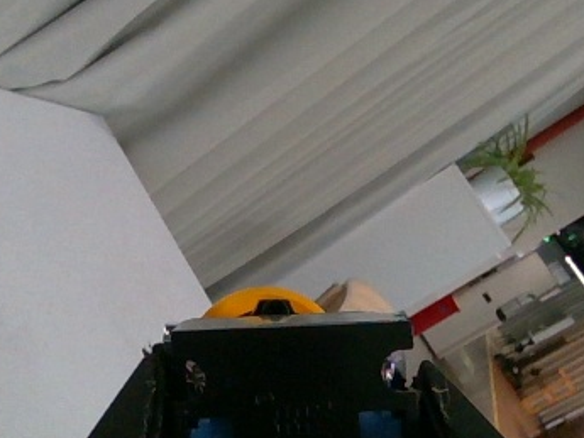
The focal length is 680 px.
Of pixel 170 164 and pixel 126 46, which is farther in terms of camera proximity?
pixel 170 164

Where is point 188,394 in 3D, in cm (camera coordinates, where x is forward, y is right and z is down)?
(8.8, -1.4, 2.3)

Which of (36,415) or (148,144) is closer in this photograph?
(36,415)

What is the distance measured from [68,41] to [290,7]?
1.042ft

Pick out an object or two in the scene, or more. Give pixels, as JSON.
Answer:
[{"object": "yellow cap", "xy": [261, 301]}]

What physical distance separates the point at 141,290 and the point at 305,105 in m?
0.421

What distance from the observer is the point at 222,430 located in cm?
8.8

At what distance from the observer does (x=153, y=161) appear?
39.67 inches

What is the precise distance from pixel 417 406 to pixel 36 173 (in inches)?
28.10

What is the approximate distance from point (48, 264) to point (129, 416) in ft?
2.021

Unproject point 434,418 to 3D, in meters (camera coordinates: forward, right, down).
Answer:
(0.086, 0.017, 0.025)

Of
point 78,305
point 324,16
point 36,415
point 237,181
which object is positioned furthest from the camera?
point 237,181

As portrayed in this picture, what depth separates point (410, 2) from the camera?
3.267 ft

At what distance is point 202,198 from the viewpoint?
3.920 ft

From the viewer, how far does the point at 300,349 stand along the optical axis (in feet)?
0.294

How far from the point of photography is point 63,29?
2.194 ft

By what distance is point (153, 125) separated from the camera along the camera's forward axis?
990 millimetres

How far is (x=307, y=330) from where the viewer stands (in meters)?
0.090
